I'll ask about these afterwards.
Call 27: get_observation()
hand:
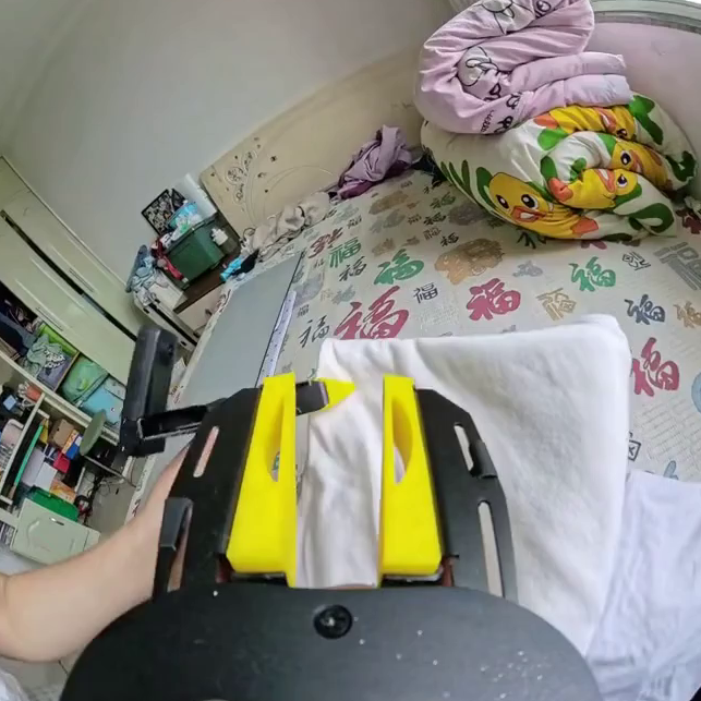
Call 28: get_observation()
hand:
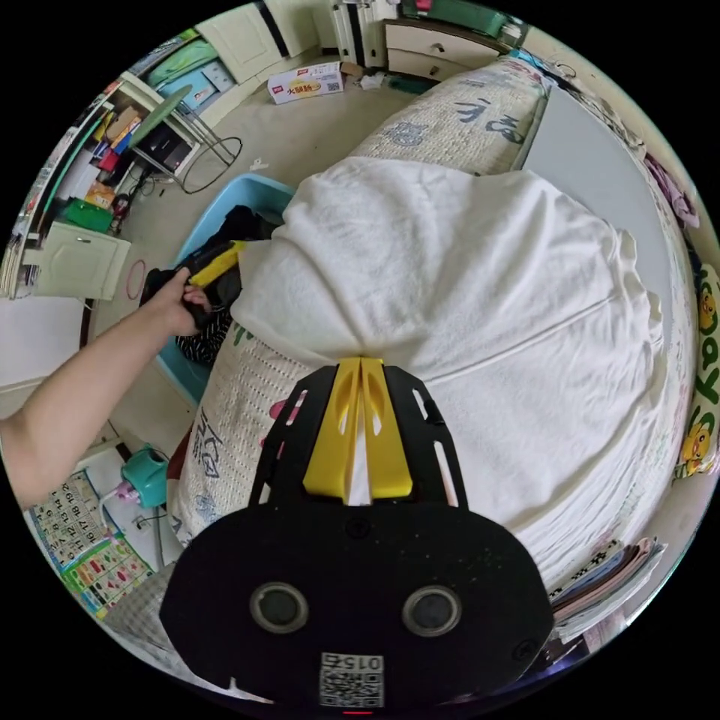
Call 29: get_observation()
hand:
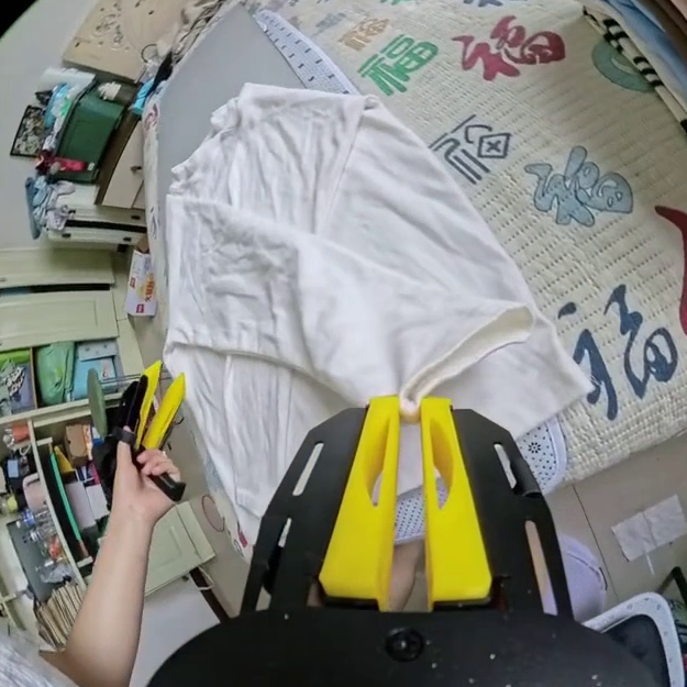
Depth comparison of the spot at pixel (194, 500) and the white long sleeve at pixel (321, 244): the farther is the spot at pixel (194, 500).
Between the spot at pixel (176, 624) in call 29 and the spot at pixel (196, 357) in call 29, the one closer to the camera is the spot at pixel (196, 357) in call 29.
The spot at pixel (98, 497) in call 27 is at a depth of 195 cm.
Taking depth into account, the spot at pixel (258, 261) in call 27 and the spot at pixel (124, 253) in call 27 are 158 cm apart.
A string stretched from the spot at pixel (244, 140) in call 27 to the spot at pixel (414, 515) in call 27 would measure 219 cm.
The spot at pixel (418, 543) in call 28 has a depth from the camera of 4 cm.
